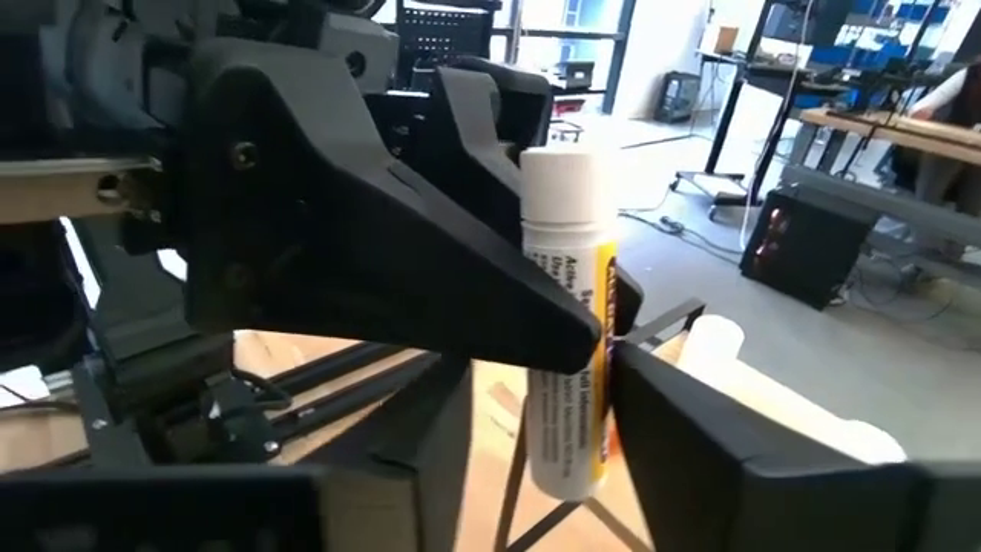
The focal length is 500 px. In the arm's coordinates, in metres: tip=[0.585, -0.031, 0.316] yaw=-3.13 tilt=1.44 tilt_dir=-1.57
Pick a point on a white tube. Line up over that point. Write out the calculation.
White tube: pixel (570, 170)
Spot straight below the gripper: (548, 360)
Offset right in the picture ≈ -0.001 m
Offset up in the picture ≈ 0.002 m
Picture right, in the arm's axes = (cos(yaw), sin(yaw)) = (cos(-3.13), sin(-3.13)) = (-1.000, -0.012)
Picture up, in the arm's axes = (-sin(yaw), cos(yaw)) = (0.012, -1.000)
Move = offset right · picture right + offset up · picture up = -0.001 · (-1.000, -0.012) + 0.002 · (0.012, -1.000) = (0.001, -0.002) m
Target = tip + move = (0.585, -0.031) + (0.001, -0.002) = (0.586, -0.033) m
Distance to move = √(0.001² + (-0.002)²) = 0.002 m
Lined up to begin with (within 0.02 m)? 0.002 < 0.02, so yes
